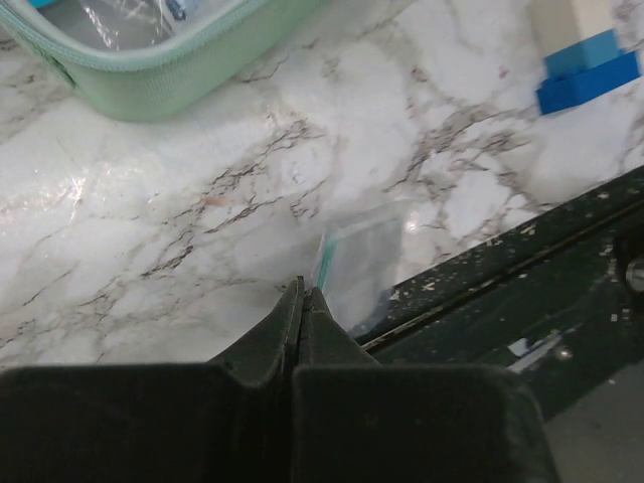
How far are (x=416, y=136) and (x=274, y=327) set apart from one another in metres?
0.20

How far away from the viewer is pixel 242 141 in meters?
0.22

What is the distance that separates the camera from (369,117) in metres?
0.25

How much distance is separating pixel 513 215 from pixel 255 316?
0.20 metres

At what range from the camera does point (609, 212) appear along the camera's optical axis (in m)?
0.32

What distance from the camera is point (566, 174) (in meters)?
0.30

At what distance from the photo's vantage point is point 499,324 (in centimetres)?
29.3

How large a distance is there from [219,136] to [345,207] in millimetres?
85

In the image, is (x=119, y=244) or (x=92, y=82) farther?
(x=119, y=244)

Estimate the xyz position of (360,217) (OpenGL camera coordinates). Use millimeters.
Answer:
(23, 18, -249)

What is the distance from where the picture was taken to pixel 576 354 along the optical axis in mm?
316

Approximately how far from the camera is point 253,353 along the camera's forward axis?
0.276 ft

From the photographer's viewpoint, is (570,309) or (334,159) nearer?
(334,159)

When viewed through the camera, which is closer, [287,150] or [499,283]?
[287,150]

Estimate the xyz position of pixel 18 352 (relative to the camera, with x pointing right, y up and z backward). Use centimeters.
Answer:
(-15.2, -5.3, -19.4)

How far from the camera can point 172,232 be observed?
0.21 m

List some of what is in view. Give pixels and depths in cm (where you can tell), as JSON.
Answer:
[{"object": "clear bag", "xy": [362, 266]}, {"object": "kit", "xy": [172, 75], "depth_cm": 14.8}]

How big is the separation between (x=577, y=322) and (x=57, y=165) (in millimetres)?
373
